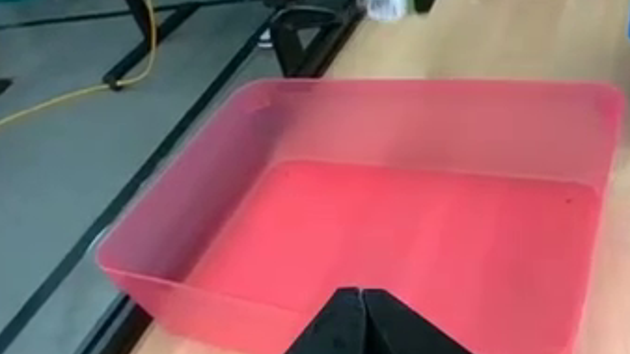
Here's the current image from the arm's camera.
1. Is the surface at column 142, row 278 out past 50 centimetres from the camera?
No.
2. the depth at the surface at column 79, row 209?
Roughly 200.9 centimetres.
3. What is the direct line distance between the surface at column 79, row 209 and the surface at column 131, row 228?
Roughly 178.9 centimetres in a straight line.
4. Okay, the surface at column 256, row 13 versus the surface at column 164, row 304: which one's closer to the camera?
The surface at column 164, row 304, by the look of it.
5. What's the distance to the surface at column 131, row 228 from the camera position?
Roughly 35.7 centimetres.
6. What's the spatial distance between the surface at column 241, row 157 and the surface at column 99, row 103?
Roughly 234.9 centimetres in a straight line.
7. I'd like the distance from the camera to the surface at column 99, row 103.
Around 260.1 centimetres.
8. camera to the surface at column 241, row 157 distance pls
Close to 44.1 centimetres.
